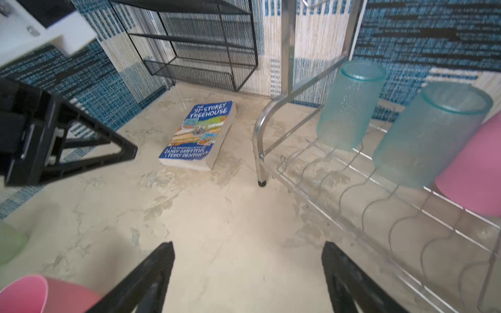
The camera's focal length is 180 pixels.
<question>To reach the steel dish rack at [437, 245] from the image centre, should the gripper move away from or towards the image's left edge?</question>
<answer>Away from.</answer>
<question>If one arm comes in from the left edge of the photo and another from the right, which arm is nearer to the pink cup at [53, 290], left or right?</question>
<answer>Left.</answer>
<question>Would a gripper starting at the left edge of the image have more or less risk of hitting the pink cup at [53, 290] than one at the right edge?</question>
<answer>More.</answer>
